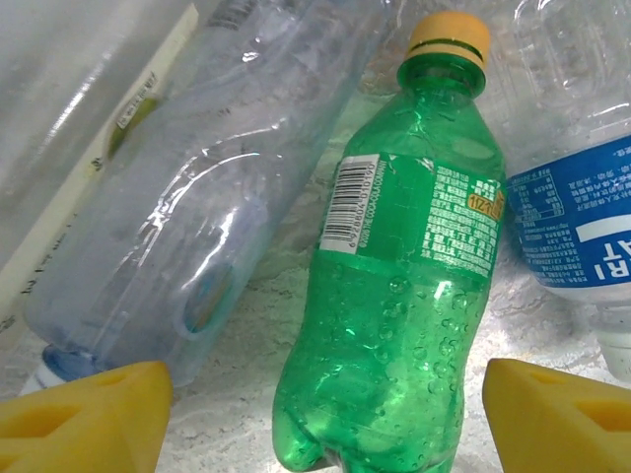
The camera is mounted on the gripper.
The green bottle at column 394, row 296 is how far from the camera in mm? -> Maybe 108 millimeters.
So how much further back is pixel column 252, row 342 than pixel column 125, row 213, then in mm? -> Around 46 millimeters deeper.
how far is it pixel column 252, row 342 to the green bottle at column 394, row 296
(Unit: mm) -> About 72 millimeters apart.
